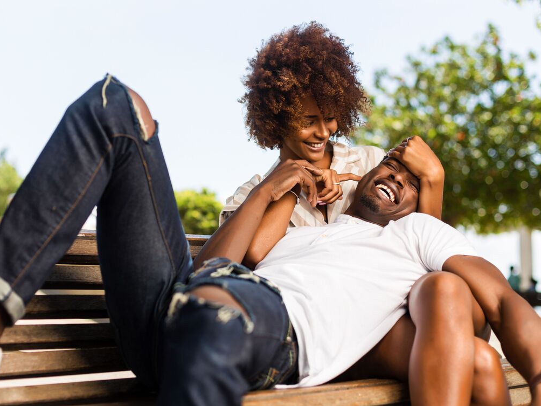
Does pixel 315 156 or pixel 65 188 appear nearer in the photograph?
pixel 65 188

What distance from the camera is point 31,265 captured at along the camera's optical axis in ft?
5.51

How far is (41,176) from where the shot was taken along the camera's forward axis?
1708mm

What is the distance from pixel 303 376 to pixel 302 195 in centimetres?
126

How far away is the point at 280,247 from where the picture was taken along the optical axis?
8.63 ft

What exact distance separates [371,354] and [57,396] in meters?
1.10

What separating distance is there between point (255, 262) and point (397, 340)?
692mm

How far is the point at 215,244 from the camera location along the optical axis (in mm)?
2505

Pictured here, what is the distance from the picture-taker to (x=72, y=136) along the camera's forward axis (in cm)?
175

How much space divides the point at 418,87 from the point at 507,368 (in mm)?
16231

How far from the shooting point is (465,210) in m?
16.2

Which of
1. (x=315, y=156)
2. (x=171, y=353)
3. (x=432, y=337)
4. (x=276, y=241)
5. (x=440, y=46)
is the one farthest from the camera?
(x=440, y=46)

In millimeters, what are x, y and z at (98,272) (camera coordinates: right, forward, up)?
(-724, 2662, -293)

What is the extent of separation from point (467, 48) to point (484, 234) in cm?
540

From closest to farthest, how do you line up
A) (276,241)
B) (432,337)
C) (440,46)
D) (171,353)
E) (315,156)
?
(171,353) < (432,337) < (276,241) < (315,156) < (440,46)

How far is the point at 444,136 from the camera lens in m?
16.5

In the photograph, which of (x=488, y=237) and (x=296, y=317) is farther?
(x=488, y=237)

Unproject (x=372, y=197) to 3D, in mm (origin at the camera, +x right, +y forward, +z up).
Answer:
(469, 2934, 25)

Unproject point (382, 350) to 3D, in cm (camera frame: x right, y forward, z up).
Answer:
(40, 227, -52)

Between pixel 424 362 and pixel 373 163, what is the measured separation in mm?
1647

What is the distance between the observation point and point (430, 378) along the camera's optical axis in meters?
1.97

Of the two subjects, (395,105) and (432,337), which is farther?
(395,105)

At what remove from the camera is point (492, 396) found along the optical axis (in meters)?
2.05
